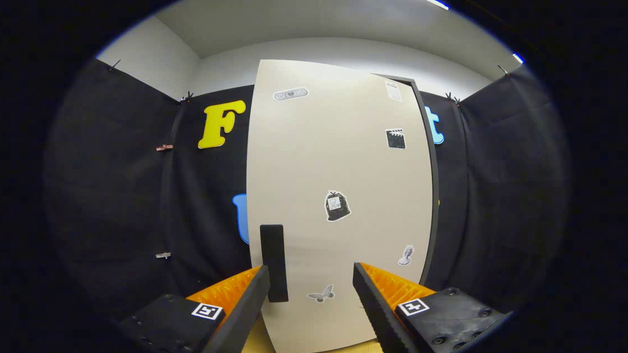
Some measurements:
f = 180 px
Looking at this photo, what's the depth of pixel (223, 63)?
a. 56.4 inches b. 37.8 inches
b
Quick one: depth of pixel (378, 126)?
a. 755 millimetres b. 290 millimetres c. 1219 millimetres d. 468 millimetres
b
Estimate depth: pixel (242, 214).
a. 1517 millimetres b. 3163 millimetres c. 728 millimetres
c
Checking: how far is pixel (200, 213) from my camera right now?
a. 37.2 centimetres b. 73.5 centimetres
b
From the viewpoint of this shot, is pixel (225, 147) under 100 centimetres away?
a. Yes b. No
a
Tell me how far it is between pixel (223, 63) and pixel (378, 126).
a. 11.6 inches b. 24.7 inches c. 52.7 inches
c
